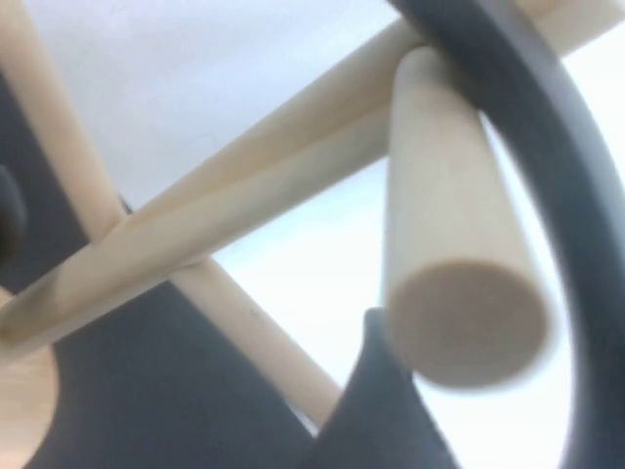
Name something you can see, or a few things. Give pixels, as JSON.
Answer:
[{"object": "headband", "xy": [518, 127]}]

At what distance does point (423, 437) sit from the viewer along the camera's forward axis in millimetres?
71

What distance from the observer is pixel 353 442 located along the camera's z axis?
69 millimetres

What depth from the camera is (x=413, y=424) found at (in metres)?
0.074

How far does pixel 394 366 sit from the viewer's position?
88mm

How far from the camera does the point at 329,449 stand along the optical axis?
6.7 centimetres

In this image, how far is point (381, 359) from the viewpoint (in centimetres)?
9.2

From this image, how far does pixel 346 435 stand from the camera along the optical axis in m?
0.070

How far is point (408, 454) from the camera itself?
0.066 meters
